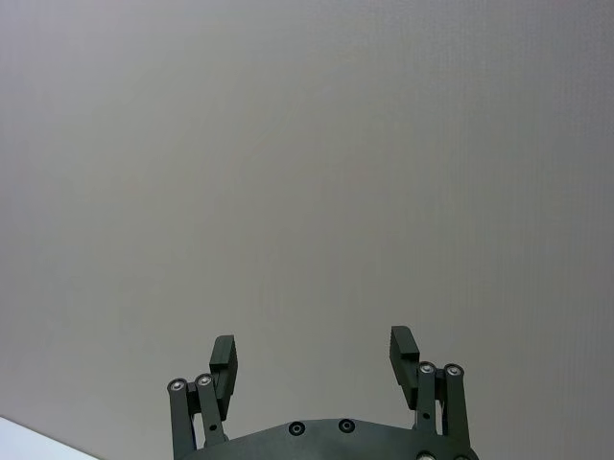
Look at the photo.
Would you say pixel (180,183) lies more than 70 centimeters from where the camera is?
no
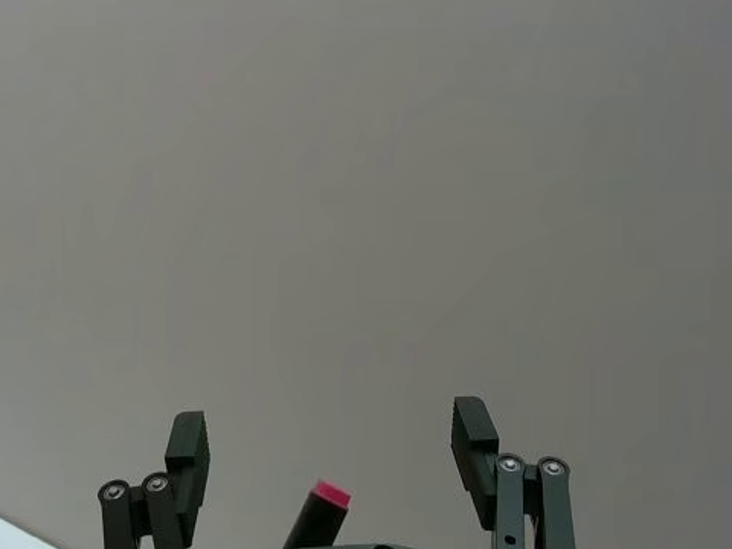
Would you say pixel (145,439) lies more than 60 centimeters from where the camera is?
no
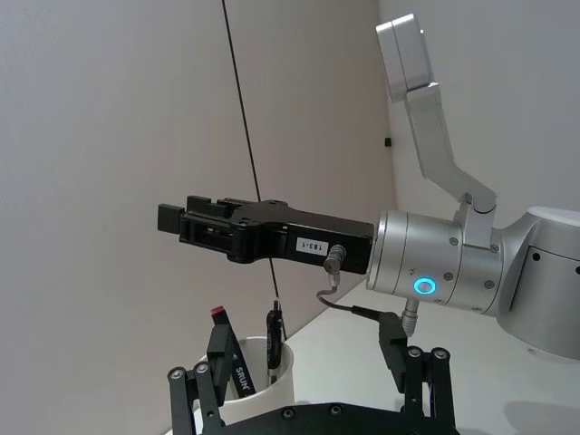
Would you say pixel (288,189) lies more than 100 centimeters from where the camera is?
no
